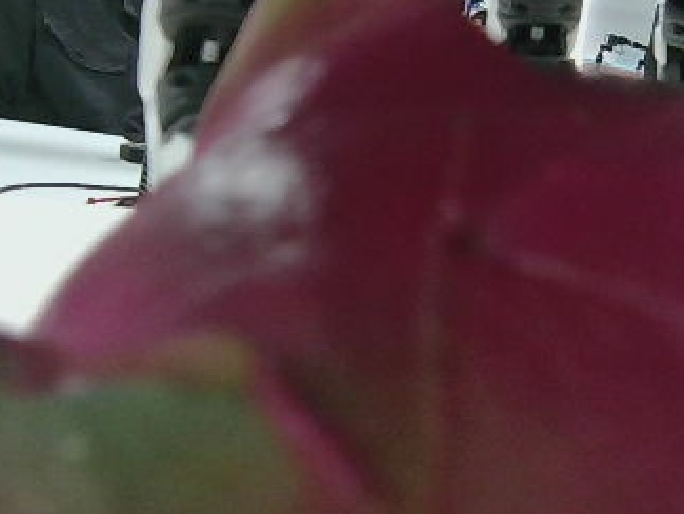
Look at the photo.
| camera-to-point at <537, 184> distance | 3.2 inches. |
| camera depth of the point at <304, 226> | 3.3 inches. |
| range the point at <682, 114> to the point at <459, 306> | 1.1 inches. |
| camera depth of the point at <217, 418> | 3.1 inches. |
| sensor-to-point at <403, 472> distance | 3.0 inches. |
